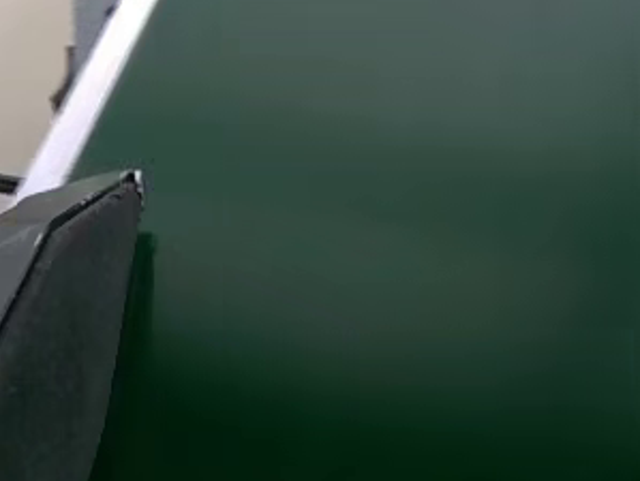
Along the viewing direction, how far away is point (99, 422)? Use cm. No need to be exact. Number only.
8
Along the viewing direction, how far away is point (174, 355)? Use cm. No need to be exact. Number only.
10
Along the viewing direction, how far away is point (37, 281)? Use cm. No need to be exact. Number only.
7
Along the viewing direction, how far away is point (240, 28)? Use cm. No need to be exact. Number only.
13
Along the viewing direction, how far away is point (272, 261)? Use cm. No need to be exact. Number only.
11
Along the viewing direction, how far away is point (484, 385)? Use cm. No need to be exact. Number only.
10
